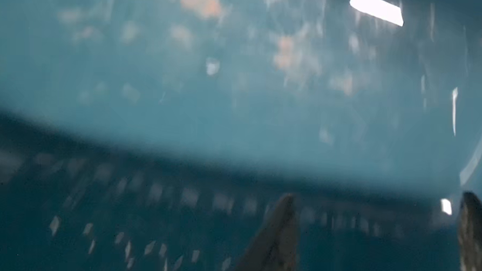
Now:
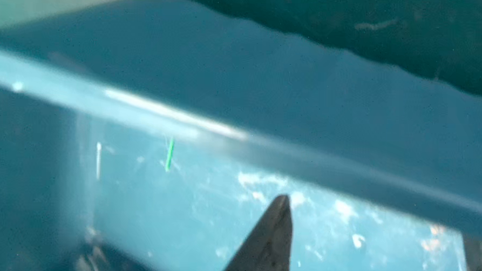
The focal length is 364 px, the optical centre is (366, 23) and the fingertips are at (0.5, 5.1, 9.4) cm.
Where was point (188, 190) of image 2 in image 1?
[17, 36]
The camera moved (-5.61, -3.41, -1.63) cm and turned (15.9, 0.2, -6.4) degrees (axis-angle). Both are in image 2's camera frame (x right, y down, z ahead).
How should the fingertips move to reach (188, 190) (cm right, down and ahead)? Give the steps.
Same point in image 1: (17, 36)
Lens distortion: small
With the camera's turn undone = (17, 36) rotated by (-15.9, -0.2, 6.4) degrees = (-3, 99)
Disparity in x = -3 - 188 = -191 px
Pixels from centre = -3 - 366 = -369 px
Depth = (focal length · move right - pixels from centre · move ahead) / disparity = (364 · (-5.61) - (-369) · (-1.63)) / (-191) = (-2042.04 - 601.47) / (-191) = -2643.51 / (-191) = 13.8 cm
Right of the camera ≈ -6.8 cm
Down from the camera ≈ 5.9 cm
Offset = (right, down, depth) - fingertips = (-6.8, 5.9, 13.8) - (0.5, 5.1, 9.4) = (-7.3, 0.8, 4.4) cm
Between the fingers? no
